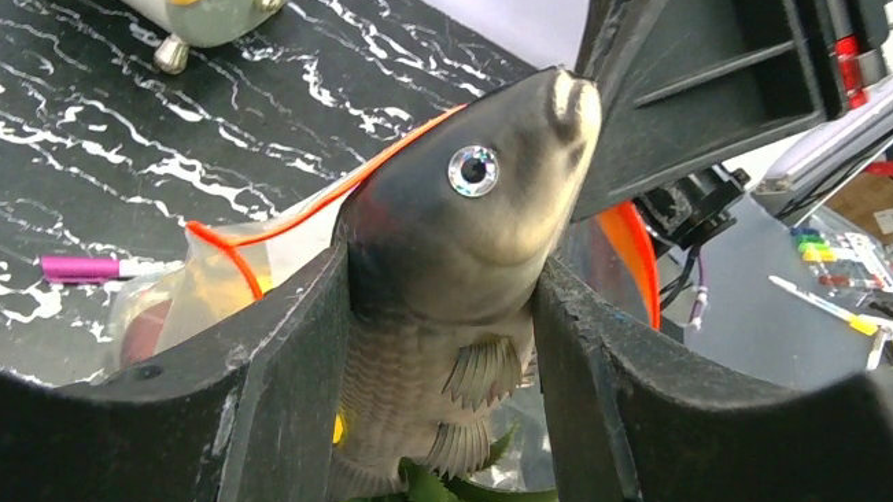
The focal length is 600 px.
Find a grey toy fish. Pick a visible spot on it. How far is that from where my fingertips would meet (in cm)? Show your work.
Where the fingertips would meet: at (440, 271), depth ≈ 14.9 cm
Grey toy fish: at (461, 218), depth ≈ 11.9 cm
Ahead = object depth - fingertip depth = 11.9 - 14.9 = -3.0 cm
Right of the fingertips ≈ 0.5 cm
Down from the fingertips ≈ -1.4 cm
Total distance = sqrt(ahead^2 + right^2 + down^2) = sqrt((-3.0)^2 + 0.5^2 + (-1.4)^2) = 3.3 cm
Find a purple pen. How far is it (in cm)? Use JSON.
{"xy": [84, 268], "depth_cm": 35.4}
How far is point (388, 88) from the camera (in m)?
0.60
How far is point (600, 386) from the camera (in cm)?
8.4
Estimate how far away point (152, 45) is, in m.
0.50
